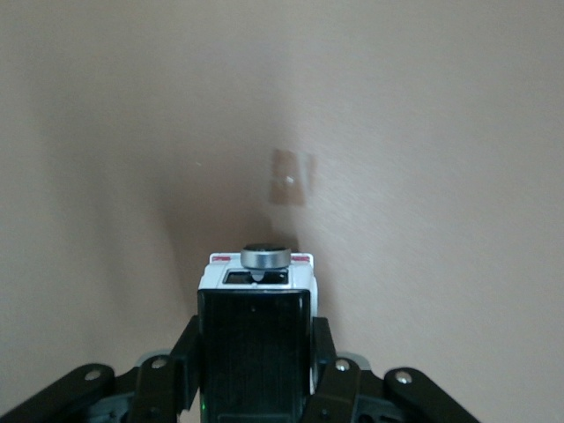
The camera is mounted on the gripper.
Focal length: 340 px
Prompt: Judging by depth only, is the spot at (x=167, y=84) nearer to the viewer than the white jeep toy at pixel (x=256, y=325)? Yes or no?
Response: No

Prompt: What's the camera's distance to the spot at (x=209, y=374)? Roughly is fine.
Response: Approx. 13 cm

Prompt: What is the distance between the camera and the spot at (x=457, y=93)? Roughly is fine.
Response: Approx. 18 cm

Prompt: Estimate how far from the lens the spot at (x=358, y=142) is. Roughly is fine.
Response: Approx. 18 cm

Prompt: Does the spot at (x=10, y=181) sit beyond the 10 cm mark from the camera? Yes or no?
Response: Yes

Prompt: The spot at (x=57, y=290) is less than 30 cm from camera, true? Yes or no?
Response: Yes

